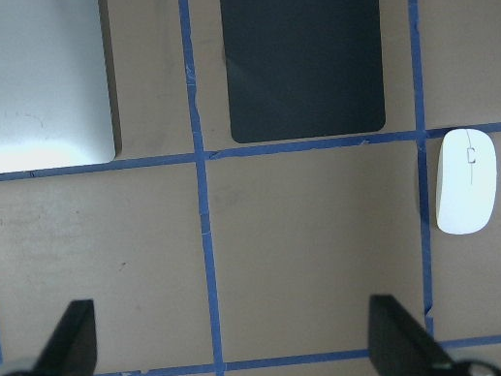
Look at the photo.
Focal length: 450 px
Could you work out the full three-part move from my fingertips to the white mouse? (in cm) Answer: 27.1 cm to the right / 0.3 cm up / 31.1 cm forward
